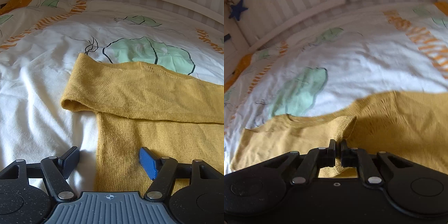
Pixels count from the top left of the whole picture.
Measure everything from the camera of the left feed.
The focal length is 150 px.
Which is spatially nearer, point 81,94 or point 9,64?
point 81,94

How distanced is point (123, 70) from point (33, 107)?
159 millimetres

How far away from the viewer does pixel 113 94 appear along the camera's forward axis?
0.193m

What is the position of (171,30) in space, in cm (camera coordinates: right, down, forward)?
(29.5, -40.5, 62.5)

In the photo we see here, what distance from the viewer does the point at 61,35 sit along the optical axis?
37.6 cm

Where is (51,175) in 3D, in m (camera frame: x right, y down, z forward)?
(-0.034, 0.035, 0.074)

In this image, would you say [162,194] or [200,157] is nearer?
[162,194]

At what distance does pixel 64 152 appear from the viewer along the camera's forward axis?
130mm

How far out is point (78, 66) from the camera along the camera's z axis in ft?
0.726

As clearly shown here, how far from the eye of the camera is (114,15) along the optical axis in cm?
76.5

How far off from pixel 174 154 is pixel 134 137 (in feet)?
0.148

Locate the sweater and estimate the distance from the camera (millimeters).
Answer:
(181, 143), 148 millimeters

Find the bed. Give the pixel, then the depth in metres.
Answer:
[10, 107], 0.158 metres

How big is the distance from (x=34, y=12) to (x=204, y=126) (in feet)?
2.604

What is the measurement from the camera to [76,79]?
0.626ft

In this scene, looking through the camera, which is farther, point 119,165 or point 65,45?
point 65,45

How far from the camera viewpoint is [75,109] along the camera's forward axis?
168 mm

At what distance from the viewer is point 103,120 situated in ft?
0.527

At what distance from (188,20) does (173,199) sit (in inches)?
46.92
